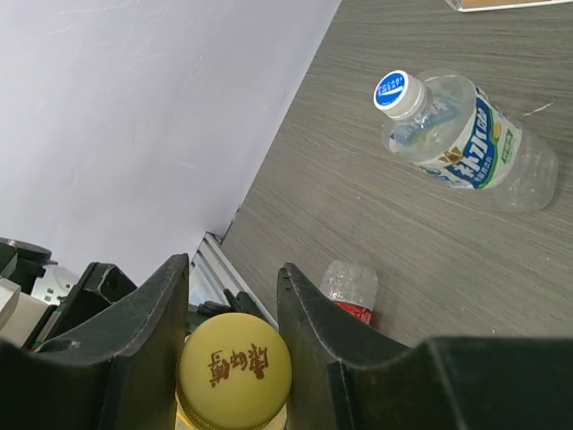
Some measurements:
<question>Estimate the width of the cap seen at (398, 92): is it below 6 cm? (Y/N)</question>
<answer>Y</answer>
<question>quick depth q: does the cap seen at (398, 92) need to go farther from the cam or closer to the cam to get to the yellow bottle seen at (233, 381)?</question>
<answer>closer</answer>
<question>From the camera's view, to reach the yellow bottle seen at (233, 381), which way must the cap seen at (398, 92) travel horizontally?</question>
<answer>left</answer>
